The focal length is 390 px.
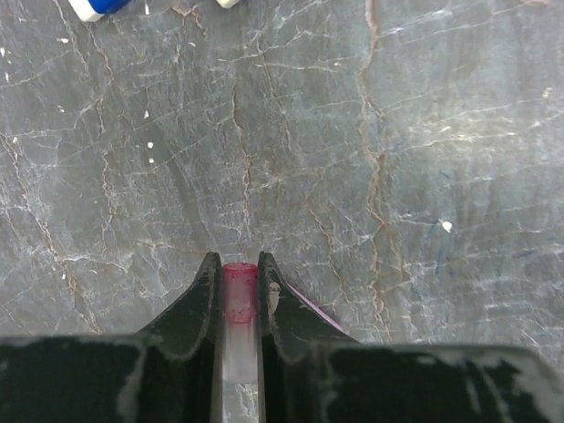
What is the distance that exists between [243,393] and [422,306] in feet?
0.379

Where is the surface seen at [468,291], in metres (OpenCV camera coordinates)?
(0.082, 0.035, 0.181)

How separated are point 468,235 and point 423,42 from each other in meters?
0.080

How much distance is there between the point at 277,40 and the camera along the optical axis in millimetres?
148

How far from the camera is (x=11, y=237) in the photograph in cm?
20.7

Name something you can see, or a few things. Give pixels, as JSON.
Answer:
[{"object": "pink pen cap", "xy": [238, 284]}]

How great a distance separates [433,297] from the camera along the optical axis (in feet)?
0.606

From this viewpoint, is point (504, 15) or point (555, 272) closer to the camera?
point (504, 15)

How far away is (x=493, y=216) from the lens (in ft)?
0.542

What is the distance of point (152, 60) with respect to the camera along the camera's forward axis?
0.513ft

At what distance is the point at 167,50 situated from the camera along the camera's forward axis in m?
0.154

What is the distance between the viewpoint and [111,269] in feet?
0.676

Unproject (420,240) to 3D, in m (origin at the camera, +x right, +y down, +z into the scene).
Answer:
(0.059, 0.012, 0.174)

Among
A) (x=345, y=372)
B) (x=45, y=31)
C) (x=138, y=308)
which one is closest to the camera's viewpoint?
(x=345, y=372)

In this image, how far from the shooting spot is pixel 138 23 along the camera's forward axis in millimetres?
151

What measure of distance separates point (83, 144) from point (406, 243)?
0.153 m

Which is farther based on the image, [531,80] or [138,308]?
[138,308]
